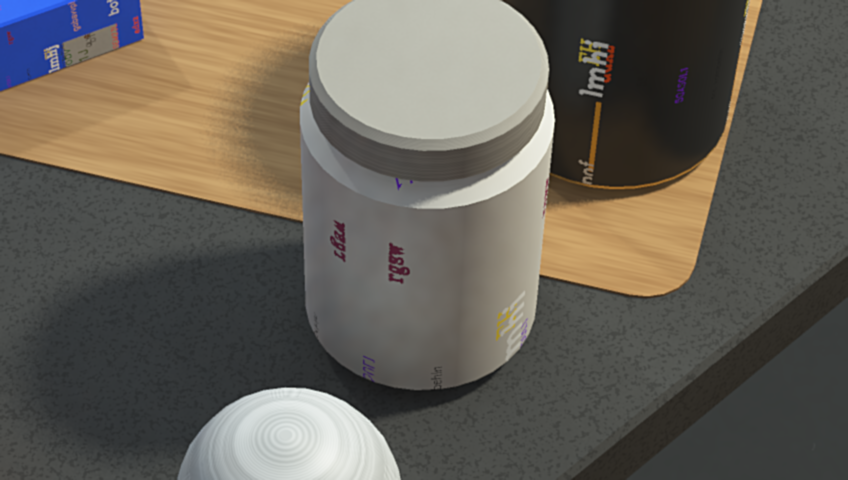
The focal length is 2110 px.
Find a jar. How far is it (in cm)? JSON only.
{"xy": [424, 187], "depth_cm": 52.1}
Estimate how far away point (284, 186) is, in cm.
63.4
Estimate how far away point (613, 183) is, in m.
0.629
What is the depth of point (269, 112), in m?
0.654
